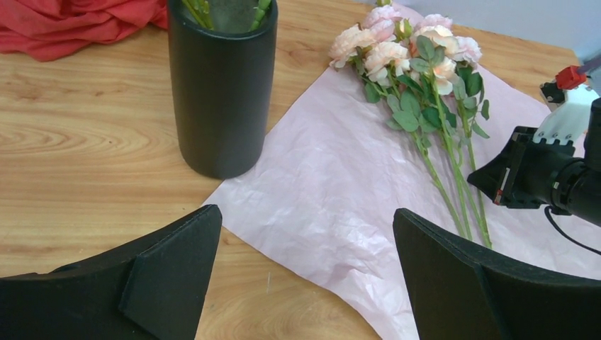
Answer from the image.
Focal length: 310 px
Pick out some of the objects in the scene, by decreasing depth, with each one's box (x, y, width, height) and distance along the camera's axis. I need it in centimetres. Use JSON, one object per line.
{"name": "pink artificial flower", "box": [414, 14, 39, 16], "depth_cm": 50.6}
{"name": "pink artificial flower", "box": [453, 37, 30, 30], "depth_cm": 48.0}
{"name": "pink artificial flower", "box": [369, 20, 26, 22], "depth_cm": 46.8}
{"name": "pink artificial flower", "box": [433, 57, 26, 39], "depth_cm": 45.9}
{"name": "pink artificial flower", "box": [410, 26, 49, 31], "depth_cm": 44.2}
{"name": "pink artificial flower", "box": [328, 24, 50, 44], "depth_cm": 44.2}
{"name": "pink artificial flower", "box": [364, 42, 46, 44], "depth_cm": 44.0}
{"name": "green plant stem", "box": [411, 132, 55, 106], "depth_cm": 44.0}
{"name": "green plant stem", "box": [457, 100, 35, 149], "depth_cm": 43.6}
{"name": "pink wrapping paper", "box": [205, 67, 396, 273], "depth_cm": 39.3}
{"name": "black cylindrical vase", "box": [168, 0, 110, 179], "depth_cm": 21.6}

